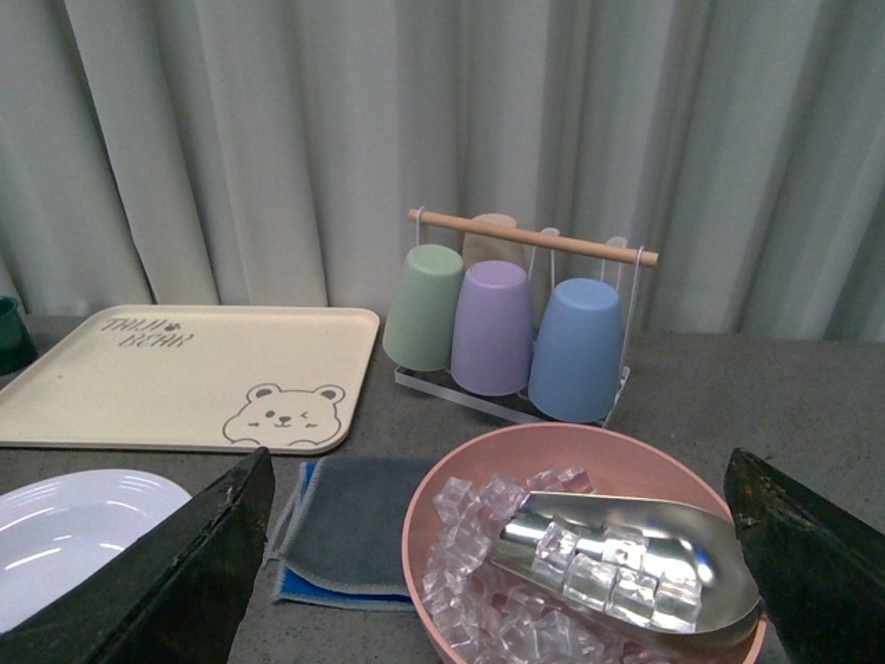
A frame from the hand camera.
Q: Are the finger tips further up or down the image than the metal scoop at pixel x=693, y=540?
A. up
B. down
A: A
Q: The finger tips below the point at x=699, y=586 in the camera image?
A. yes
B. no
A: B
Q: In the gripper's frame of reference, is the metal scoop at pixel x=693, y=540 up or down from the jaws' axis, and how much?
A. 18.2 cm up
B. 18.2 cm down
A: B
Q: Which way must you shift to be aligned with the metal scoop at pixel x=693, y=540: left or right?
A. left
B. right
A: B
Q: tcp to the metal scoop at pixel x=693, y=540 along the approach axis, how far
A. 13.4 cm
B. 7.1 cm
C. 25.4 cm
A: A
